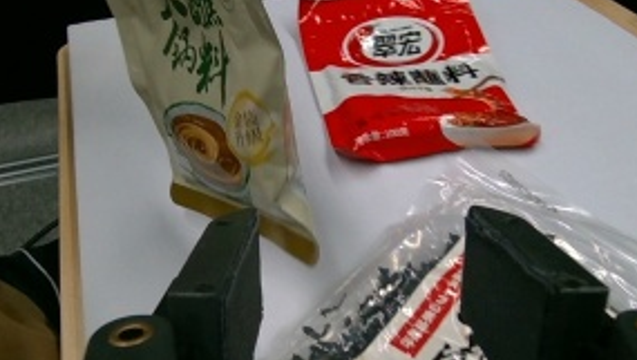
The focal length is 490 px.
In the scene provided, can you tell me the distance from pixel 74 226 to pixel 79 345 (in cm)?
8.6

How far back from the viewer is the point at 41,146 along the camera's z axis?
1.341m

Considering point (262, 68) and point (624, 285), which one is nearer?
point (262, 68)

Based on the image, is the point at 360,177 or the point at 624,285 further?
the point at 360,177

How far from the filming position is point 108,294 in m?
0.258

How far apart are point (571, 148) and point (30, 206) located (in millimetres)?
1222

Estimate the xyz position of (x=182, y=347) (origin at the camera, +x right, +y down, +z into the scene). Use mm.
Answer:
(-20, 25, 70)

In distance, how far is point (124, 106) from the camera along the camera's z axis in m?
0.378

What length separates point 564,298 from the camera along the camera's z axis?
0.222 ft

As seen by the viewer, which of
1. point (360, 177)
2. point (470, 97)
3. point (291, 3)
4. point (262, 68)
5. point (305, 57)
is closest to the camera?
point (262, 68)

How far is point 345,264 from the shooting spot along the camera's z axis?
0.272 metres

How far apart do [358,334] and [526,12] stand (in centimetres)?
41.4

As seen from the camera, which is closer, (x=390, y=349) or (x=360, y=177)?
(x=390, y=349)

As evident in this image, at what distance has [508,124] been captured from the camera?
336 millimetres

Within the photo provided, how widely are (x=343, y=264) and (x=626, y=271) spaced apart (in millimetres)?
154

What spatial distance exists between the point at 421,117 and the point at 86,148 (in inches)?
9.25

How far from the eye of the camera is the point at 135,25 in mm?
216

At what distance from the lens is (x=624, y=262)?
0.264m

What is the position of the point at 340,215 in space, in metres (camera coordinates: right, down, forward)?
(0.014, 0.022, 0.298)

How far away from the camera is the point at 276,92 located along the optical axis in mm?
183

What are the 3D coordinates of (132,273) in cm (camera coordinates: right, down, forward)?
(-10.3, 5.2, 26.7)

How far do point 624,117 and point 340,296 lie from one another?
28.3 centimetres

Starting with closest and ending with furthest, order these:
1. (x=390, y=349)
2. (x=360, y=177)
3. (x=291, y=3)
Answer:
(x=390, y=349) < (x=360, y=177) < (x=291, y=3)
